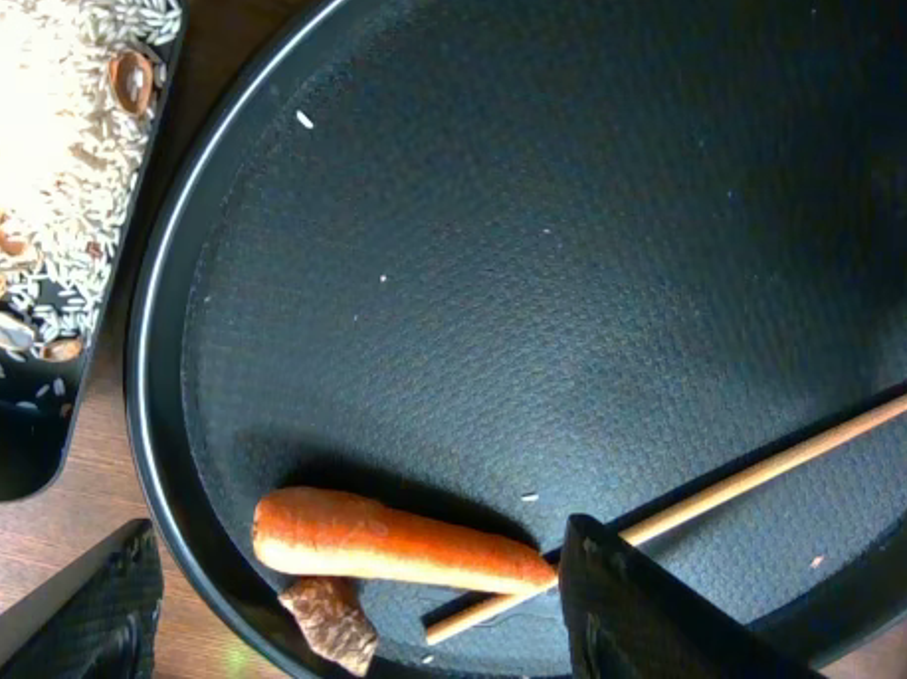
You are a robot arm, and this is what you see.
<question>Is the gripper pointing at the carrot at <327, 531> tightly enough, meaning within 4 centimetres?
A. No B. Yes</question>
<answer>A. No</answer>
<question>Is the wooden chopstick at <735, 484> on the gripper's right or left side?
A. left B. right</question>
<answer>B. right</answer>
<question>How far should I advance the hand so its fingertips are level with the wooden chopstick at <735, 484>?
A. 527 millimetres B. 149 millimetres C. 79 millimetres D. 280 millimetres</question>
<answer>B. 149 millimetres</answer>
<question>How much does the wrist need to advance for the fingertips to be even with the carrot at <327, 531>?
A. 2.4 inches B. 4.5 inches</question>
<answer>B. 4.5 inches</answer>
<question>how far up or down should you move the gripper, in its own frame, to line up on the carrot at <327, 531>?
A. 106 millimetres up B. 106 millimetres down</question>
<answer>B. 106 millimetres down</answer>
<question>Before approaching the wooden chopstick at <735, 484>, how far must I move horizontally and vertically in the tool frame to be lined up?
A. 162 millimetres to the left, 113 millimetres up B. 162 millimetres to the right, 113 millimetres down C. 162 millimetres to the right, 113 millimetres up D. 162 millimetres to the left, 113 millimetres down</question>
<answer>B. 162 millimetres to the right, 113 millimetres down</answer>
